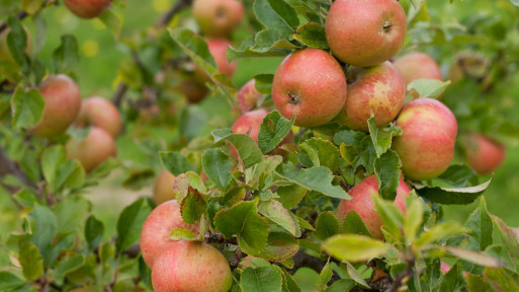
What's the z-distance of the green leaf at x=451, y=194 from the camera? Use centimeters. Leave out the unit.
79.4
